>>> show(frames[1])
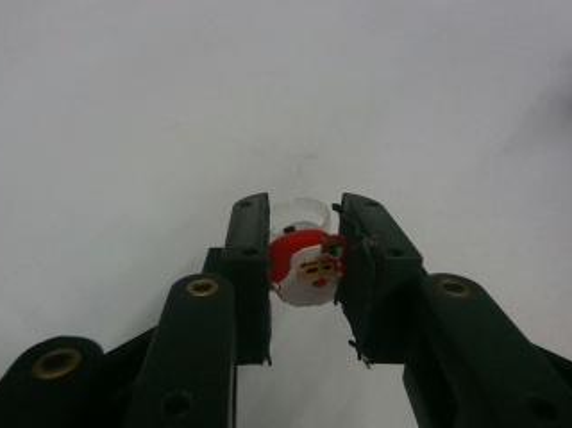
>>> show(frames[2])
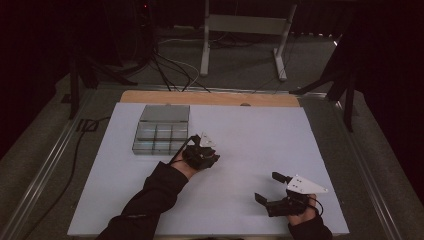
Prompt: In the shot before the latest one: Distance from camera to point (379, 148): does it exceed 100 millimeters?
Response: yep

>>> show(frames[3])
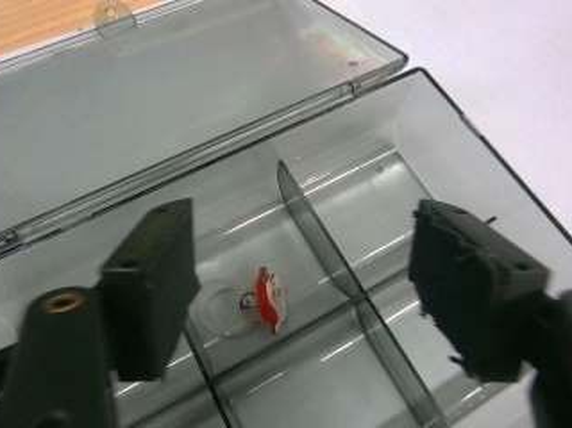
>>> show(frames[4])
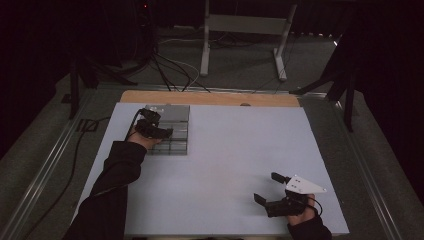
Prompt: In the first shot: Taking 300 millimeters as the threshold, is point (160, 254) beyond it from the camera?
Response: nope

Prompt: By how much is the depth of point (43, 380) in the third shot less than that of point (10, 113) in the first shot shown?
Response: 150 millimeters

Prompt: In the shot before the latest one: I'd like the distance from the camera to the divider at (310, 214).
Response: 149 millimeters

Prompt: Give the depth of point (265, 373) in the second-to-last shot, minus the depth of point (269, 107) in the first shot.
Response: -64 millimeters

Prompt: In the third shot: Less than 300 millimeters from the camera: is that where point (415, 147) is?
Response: yep

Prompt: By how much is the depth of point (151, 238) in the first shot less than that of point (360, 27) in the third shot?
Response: 29 millimeters

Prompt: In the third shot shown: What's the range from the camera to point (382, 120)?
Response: 172 millimeters

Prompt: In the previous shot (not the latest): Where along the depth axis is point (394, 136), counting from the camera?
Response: 180 millimeters

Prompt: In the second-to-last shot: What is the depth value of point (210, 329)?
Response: 148 millimeters

